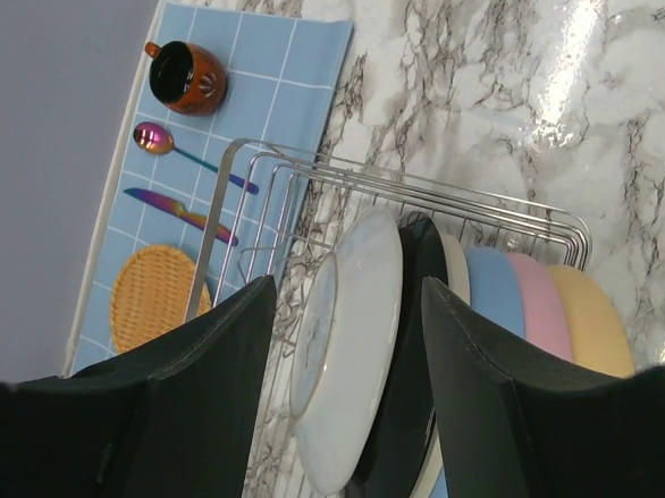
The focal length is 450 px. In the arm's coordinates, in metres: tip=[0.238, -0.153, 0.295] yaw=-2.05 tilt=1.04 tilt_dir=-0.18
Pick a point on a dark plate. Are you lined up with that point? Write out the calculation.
Dark plate: pixel (397, 446)
Where the gripper would land if lowered vertically: (497, 278)
Error right in the picture: about -0.023 m
Error up in the picture: about -0.088 m
Picture right, in the arm's axes = (cos(yaw), sin(yaw)) = (cos(-2.05), sin(-2.05)) = (-0.461, -0.887)
Picture up, in the arm's axes = (-sin(yaw), cos(yaw)) = (0.887, -0.461)
Move = error right * picture right + error up * picture up = -0.023 * (-0.461, -0.887) + (-0.088) * (0.887, -0.461) = (-0.067, 0.061) m
Target = tip + move = (0.238, -0.153) + (-0.067, 0.061) = (0.171, -0.092) m
Distance to move = sqrt((-0.067)^2 + 0.061^2) = 0.091 m
Lined up (within 0.02 m)? 0.091 >= 0.02, so no
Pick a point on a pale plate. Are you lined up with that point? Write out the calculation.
Pale plate: pixel (346, 339)
Where the gripper would land if lowered vertically: (497, 278)
Error right in the picture: about -0.060 m
Error up in the picture: about -0.036 m
Picture right, in the arm's axes = (cos(yaw), sin(yaw)) = (cos(-2.05), sin(-2.05)) = (-0.461, -0.887)
Picture up, in the arm's axes = (-sin(yaw), cos(yaw)) = (0.887, -0.461)
Move = error right * picture right + error up * picture up = -0.060 * (-0.461, -0.887) + (-0.036) * (0.887, -0.461) = (-0.004, 0.070) m
Target = tip + move = (0.238, -0.153) + (-0.004, 0.070) = (0.234, -0.083) m
Distance to move = sqrt((-0.004)^2 + 0.070^2) = 0.070 m
Lined up (within 0.02 m)? 0.070 >= 0.02, so no
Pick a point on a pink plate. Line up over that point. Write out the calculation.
Pink plate: pixel (546, 325)
Where the gripper would land if lowered vertically: (497, 278)
Error right in the picture: about 0.053 m
Error up in the picture: about -0.022 m
Picture right, in the arm's axes = (cos(yaw), sin(yaw)) = (cos(-2.05), sin(-2.05)) = (-0.461, -0.887)
Picture up, in the arm's axes = (-sin(yaw), cos(yaw)) = (0.887, -0.461)
Move = error right * picture right + error up * picture up = 0.053 * (-0.461, -0.887) + (-0.022) * (0.887, -0.461) = (-0.044, -0.037) m
Target = tip + move = (0.238, -0.153) + (-0.044, -0.037) = (0.194, -0.190) m
Distance to move = sqrt((-0.044)^2 + (-0.037)^2) = 0.057 m
Lined up before the move (within 0.02 m)? 0.057 >= 0.02, so no
